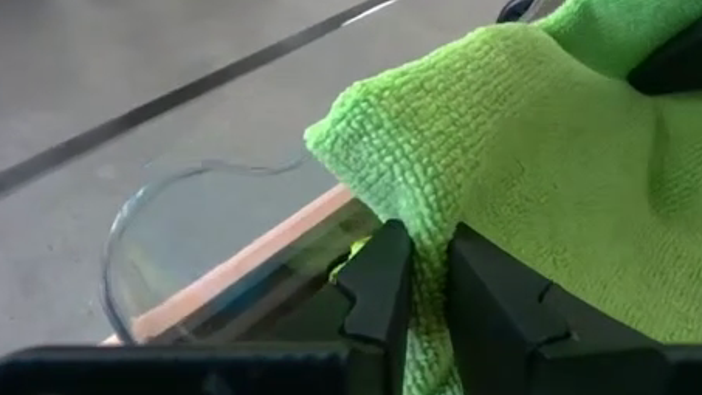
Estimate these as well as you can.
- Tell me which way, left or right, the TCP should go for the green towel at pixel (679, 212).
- Right.
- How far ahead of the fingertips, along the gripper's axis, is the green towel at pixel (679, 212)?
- 64 mm.
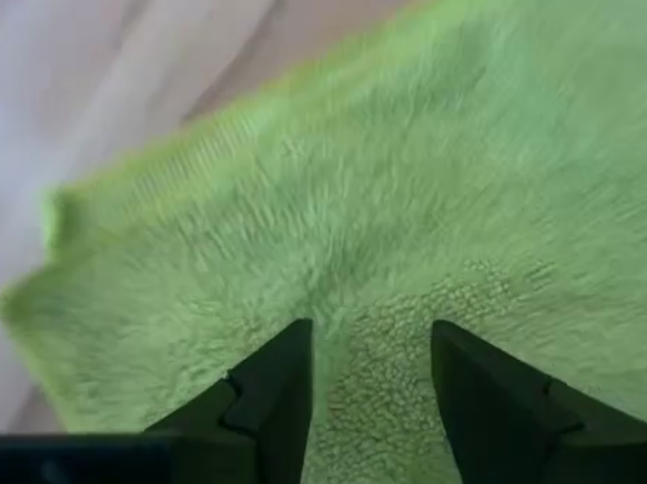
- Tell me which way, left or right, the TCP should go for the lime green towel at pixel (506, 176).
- Right.
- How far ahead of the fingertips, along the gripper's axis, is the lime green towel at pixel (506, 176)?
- 35 mm.
